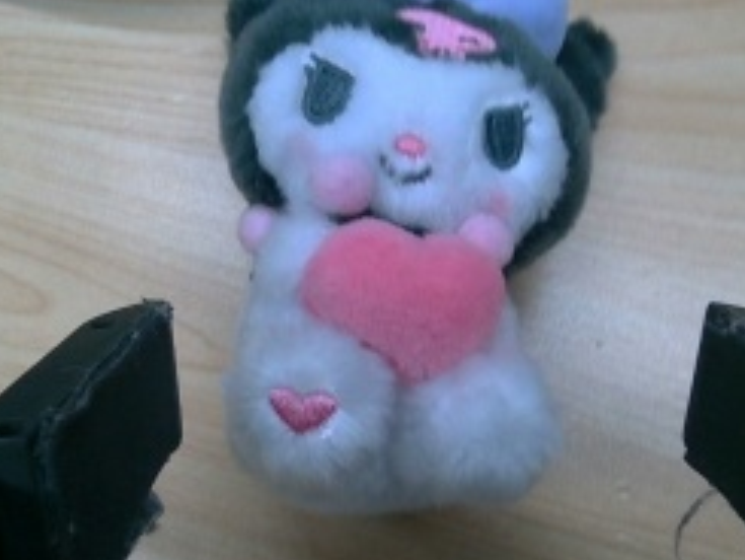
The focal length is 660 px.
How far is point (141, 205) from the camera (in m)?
0.163
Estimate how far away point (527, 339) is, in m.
0.148
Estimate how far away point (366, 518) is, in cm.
13.5
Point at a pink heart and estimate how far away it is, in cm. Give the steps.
Position in the image: (405, 290)
Edges: (333, 235), (485, 346)
Size in the image = sqrt((485 - 333)^2 + (346 - 235)^2) = 188 px
True size: about 2.8 cm
Distance from the camera = focal length * true size / size in the image = 660 * 2.8 / 188 = 9.8 cm
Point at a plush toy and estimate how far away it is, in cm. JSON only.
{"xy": [415, 95], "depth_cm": 11.0}
